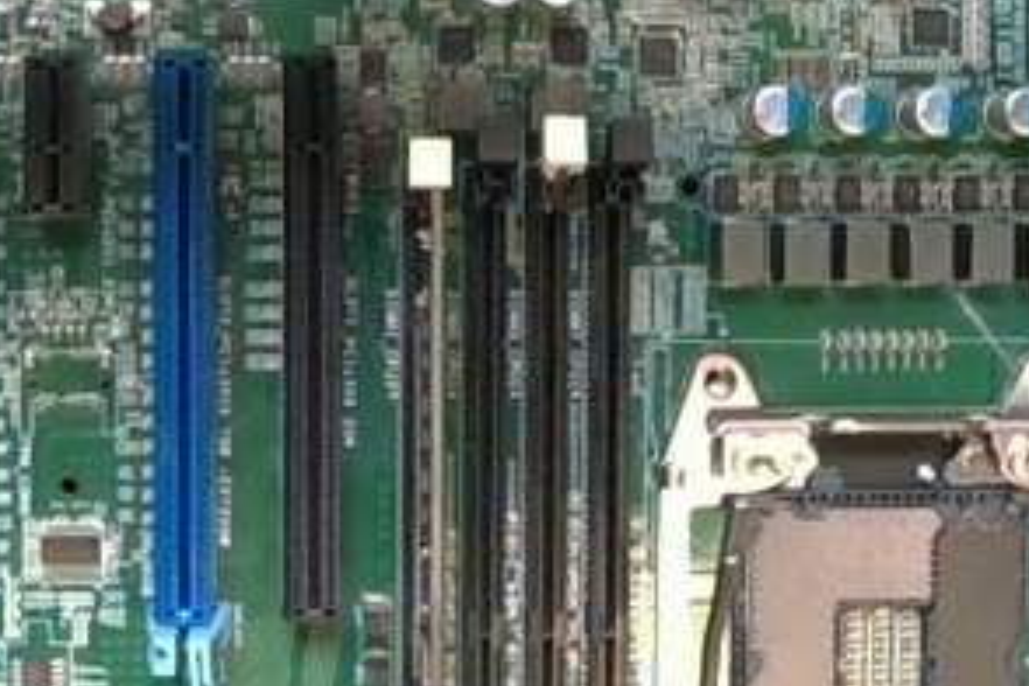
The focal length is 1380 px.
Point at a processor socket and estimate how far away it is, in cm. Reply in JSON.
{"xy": [887, 670], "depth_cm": 23.1}
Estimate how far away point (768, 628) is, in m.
0.229
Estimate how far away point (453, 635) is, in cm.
22.7
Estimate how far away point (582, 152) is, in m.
0.209
